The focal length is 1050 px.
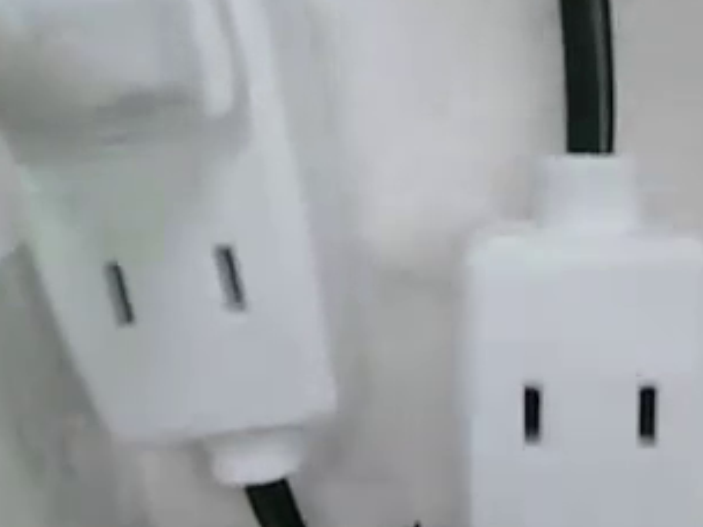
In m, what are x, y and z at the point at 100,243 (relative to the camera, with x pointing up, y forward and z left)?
(0.002, 0.107, 0.024)

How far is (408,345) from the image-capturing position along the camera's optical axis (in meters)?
0.118

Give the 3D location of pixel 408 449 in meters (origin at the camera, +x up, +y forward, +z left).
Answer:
(-0.022, 0.122, -0.007)

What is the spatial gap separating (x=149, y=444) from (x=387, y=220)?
0.035 metres

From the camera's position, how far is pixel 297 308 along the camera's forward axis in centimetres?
10.8

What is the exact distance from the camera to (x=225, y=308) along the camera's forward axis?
10.8cm

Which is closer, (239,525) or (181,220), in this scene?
(181,220)

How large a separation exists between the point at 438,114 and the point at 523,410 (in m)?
0.032

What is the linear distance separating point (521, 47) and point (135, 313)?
1.85 inches

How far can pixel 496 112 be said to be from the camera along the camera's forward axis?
10.9 centimetres

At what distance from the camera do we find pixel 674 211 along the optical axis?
10.7cm

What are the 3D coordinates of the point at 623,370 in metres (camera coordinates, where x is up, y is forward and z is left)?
(-0.011, 0.105, -0.028)

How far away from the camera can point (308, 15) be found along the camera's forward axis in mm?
108

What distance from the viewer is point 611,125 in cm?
10.5

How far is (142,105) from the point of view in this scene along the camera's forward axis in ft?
0.324

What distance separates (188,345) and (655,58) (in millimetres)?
55

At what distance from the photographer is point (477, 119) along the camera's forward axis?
109mm

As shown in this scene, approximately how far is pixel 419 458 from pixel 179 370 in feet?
0.101

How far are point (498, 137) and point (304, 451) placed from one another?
0.041m
